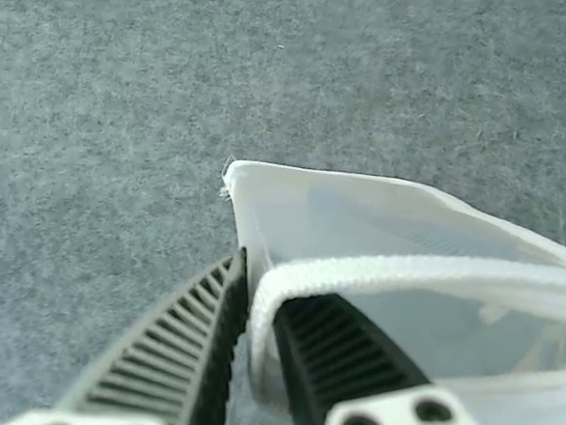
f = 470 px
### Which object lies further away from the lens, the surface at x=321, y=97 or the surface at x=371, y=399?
surface at x=321, y=97

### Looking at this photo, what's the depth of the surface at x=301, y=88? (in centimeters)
32.2

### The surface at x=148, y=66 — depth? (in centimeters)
33.2

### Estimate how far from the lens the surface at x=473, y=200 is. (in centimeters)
29.0

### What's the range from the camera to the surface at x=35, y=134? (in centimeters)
31.7

